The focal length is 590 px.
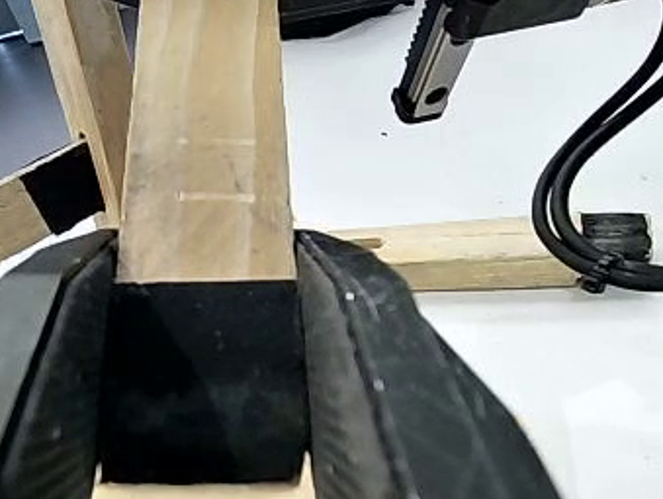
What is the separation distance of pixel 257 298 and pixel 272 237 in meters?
0.011

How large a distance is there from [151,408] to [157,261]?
0.023 metres

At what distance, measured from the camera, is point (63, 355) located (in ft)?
0.208

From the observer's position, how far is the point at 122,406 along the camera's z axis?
0.275 feet

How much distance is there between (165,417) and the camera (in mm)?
85

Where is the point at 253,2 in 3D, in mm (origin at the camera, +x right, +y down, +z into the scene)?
(-16, -51, 120)

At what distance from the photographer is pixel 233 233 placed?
9.7 cm

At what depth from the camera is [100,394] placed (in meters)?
0.081

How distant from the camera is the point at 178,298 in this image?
0.297 feet

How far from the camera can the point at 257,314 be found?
0.303 feet

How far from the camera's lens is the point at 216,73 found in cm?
11.3

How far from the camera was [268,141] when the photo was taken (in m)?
0.108

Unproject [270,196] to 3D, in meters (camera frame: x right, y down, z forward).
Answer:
(-0.011, -0.009, 0.102)

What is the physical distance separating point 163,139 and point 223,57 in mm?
23

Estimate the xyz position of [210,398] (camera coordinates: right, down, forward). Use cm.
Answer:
(-1.8, 2.2, 8.6)
